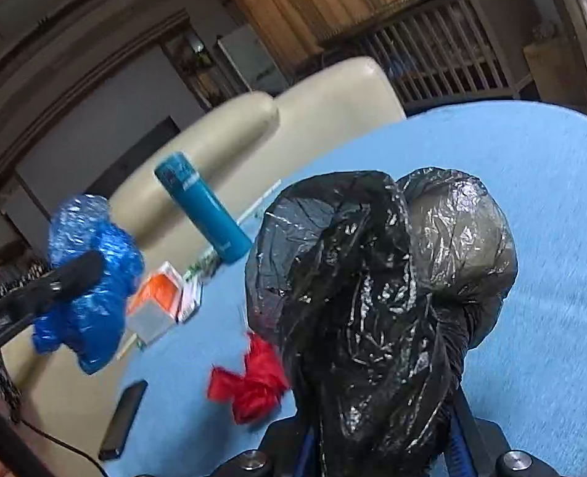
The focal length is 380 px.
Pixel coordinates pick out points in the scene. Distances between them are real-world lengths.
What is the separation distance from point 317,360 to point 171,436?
0.401m

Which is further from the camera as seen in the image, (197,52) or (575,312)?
(197,52)

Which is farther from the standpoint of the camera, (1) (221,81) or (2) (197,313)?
(1) (221,81)

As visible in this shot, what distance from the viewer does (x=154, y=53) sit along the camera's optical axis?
13.374 ft

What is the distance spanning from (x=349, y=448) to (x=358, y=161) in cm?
69.1

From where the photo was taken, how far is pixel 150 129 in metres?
4.225

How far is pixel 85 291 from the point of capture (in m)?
0.184

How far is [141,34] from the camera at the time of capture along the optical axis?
3923 millimetres

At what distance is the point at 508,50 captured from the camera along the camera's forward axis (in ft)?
5.501

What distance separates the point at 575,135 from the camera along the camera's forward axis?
0.372m

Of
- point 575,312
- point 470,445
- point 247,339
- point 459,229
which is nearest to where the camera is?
point 470,445

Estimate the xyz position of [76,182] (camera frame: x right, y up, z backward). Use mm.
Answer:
(-2622, 726, -3960)

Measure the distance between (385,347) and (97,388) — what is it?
987 mm

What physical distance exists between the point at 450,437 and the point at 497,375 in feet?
0.560

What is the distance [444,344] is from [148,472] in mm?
434

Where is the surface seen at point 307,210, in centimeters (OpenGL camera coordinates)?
(0.4, 0.7, -9.8)

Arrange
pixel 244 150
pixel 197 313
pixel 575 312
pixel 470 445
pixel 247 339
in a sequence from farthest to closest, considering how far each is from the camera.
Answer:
1. pixel 244 150
2. pixel 197 313
3. pixel 247 339
4. pixel 575 312
5. pixel 470 445

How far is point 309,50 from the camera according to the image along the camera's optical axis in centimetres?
384.5

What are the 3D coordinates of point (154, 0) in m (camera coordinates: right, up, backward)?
(-1.869, 2.924, -3.779)

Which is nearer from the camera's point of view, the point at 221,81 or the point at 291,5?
the point at 291,5

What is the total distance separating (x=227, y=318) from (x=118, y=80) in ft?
14.841

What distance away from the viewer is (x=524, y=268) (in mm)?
271

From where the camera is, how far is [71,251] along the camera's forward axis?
8.06 inches
